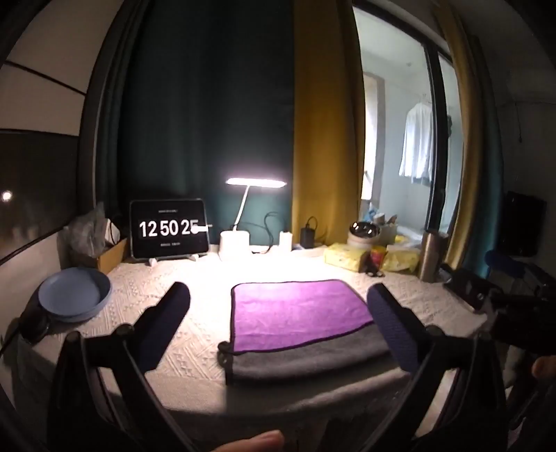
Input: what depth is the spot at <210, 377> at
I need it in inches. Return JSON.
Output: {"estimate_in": 9.1}
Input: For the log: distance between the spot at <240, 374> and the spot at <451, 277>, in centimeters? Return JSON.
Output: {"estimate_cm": 64.7}
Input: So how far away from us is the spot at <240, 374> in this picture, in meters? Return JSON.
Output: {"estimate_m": 0.220}
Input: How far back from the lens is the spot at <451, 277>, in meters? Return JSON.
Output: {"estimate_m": 0.482}
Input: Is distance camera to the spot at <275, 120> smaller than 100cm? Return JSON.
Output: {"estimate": true}
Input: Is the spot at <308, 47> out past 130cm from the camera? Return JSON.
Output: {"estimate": false}
